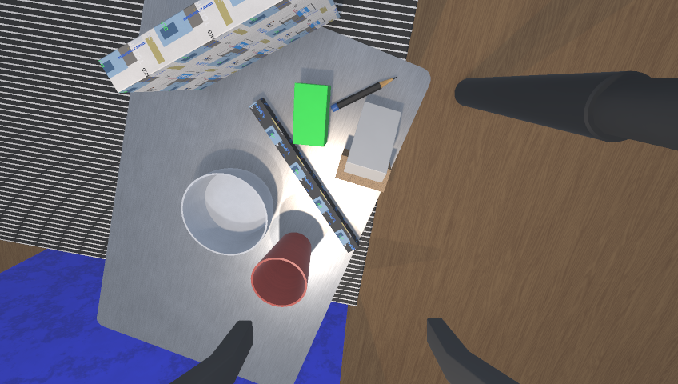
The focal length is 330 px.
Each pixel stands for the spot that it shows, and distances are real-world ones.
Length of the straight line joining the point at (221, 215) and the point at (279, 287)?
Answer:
Approximately 15.5 centimetres
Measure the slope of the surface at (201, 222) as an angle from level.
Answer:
Approximately 82 degrees
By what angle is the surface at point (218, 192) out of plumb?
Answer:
Approximately 90 degrees
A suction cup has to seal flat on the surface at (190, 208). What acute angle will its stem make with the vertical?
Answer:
Approximately 86 degrees
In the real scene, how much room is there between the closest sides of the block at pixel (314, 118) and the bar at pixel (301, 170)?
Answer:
Approximately 0.9 centimetres
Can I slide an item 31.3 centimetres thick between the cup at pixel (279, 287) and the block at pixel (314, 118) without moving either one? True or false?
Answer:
False
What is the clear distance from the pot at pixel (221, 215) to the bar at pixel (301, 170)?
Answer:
Approximately 5.0 centimetres
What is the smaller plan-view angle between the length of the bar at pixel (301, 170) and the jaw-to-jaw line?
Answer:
Approximately 58 degrees
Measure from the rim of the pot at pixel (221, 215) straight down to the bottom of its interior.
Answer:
Approximately 5.4 centimetres
